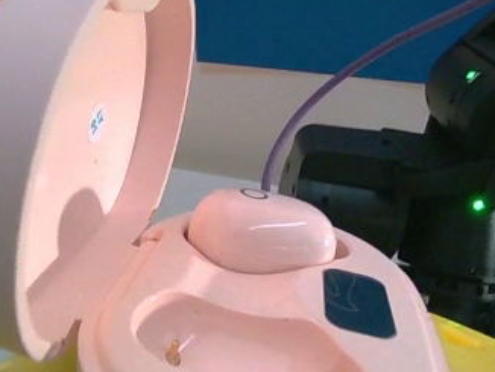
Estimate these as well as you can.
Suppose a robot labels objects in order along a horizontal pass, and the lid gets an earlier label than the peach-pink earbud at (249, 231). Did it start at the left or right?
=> left
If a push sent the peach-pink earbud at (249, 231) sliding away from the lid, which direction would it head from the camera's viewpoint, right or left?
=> right
